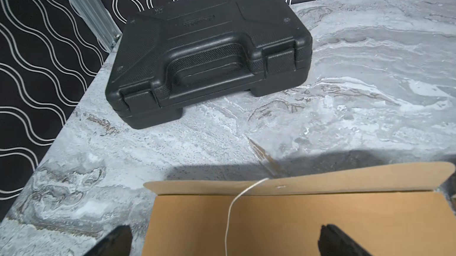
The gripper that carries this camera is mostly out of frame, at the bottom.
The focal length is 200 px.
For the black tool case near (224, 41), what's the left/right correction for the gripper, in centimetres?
0.3 to the left

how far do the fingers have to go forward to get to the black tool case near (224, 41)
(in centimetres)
17.5

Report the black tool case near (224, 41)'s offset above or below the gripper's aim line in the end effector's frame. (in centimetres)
6.7 up

